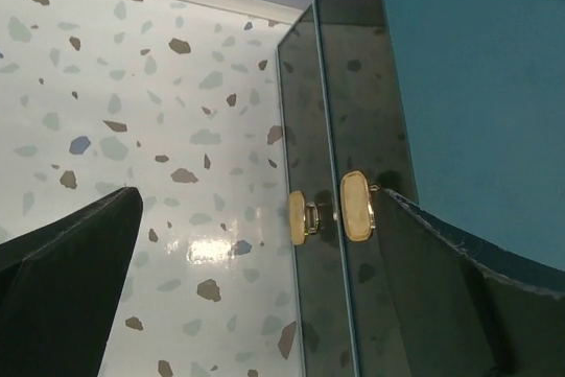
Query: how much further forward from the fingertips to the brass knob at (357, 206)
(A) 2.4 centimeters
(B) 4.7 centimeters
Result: B
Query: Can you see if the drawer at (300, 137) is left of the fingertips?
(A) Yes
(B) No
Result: B
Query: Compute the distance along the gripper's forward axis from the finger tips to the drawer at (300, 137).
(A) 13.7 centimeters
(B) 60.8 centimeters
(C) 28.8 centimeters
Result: A
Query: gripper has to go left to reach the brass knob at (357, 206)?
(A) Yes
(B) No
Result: B
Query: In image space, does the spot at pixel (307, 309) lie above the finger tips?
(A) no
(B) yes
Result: A
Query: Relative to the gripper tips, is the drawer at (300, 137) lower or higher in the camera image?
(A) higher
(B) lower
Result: A
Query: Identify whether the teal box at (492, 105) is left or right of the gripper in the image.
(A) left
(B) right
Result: B
